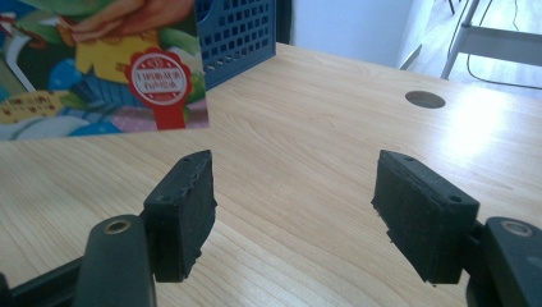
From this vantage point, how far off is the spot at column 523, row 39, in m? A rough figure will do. 1.40 m
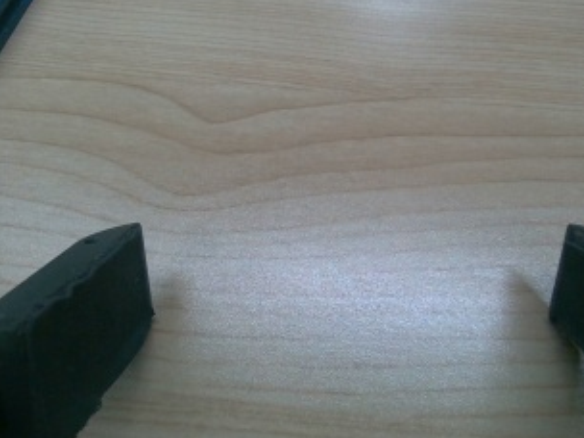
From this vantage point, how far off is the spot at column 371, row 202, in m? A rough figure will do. 0.11 m
